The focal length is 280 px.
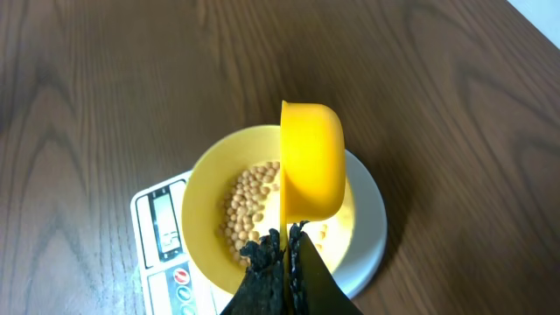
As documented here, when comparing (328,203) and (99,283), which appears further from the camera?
(99,283)

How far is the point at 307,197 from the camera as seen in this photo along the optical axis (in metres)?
0.12

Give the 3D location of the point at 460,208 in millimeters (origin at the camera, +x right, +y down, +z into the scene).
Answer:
(167, 48, 257)

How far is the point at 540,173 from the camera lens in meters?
0.26

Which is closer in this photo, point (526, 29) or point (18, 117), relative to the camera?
point (526, 29)

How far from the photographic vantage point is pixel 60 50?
1.248ft

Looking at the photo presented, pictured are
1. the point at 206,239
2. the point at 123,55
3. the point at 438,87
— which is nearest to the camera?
the point at 206,239

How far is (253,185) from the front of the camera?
23.6 centimetres

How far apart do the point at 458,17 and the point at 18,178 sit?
541mm

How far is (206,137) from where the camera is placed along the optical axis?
0.31m

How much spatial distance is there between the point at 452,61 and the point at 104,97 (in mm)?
409

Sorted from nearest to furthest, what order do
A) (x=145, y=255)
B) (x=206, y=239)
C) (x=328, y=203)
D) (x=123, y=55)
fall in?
(x=328, y=203) < (x=206, y=239) < (x=145, y=255) < (x=123, y=55)

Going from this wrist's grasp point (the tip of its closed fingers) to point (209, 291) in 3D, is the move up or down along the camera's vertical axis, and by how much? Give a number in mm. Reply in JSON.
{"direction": "down", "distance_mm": 77}

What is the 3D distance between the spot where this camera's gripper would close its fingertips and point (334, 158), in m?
0.05

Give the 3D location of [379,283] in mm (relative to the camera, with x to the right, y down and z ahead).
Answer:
(87, 110, 242)

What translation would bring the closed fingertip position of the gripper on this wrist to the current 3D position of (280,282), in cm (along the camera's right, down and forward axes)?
(0.1, -0.4, -2.6)

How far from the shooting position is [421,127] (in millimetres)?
290

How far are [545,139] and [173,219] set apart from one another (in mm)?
363

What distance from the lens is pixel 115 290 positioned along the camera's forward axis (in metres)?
0.26

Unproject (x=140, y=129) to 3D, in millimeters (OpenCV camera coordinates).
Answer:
(-156, -30, 322)

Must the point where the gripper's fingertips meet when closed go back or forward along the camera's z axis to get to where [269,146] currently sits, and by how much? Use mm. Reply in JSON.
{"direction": "forward", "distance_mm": 133}

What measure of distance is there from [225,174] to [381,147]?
159 millimetres

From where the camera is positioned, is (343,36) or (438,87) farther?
(343,36)

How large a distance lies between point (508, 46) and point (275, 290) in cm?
39.1

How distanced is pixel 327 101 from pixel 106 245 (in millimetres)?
270

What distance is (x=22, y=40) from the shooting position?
0.39m

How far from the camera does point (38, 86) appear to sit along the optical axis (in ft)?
1.18
